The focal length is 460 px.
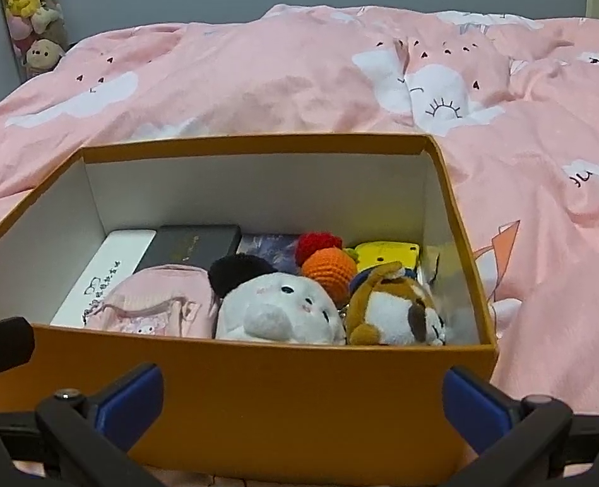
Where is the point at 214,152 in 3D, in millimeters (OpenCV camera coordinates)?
(-66, -72, 364)

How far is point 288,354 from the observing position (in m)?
0.178

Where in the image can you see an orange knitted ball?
(327, 270)

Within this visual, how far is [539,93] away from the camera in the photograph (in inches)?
24.07

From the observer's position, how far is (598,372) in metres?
0.192

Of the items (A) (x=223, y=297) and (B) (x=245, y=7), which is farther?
(B) (x=245, y=7)

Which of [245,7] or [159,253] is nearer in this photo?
[159,253]

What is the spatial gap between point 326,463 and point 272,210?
218 millimetres

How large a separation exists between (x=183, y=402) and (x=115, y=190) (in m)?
0.247

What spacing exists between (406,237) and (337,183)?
73mm

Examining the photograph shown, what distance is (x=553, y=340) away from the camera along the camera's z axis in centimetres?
23.1

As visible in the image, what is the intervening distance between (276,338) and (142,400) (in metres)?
0.134

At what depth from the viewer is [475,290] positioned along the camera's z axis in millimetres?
201

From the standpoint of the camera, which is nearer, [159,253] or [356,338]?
[356,338]

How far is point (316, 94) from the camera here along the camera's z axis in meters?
0.483

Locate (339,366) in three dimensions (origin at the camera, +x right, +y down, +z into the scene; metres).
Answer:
(0.016, 0.047, 0.179)

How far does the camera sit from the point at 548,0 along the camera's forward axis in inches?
63.47

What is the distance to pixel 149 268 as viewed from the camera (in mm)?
334
